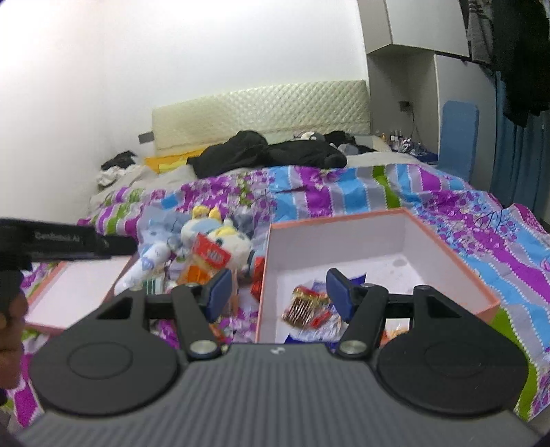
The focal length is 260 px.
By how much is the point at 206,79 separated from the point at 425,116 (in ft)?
6.018

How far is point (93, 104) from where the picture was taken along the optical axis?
5.287 feet

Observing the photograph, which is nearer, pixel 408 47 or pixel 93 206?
pixel 93 206

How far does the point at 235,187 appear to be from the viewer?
80.8 centimetres

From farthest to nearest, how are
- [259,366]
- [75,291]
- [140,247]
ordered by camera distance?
[140,247] → [75,291] → [259,366]

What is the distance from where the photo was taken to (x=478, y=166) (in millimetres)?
1699

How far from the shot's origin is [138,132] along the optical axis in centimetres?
201.5

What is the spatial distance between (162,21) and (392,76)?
2.104 metres

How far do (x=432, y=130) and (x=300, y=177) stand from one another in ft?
4.968

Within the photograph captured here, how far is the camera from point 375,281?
489mm

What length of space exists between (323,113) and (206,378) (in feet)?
6.833

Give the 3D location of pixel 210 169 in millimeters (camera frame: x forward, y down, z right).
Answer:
(1077, -192, -301)

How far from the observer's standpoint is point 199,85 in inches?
74.39

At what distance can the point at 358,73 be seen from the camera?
6.144 ft

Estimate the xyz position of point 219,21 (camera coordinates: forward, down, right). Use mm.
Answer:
(1678, -1632, -505)

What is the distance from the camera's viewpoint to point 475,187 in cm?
177.6

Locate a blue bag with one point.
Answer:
(358, 281)

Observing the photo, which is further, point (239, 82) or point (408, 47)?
point (239, 82)
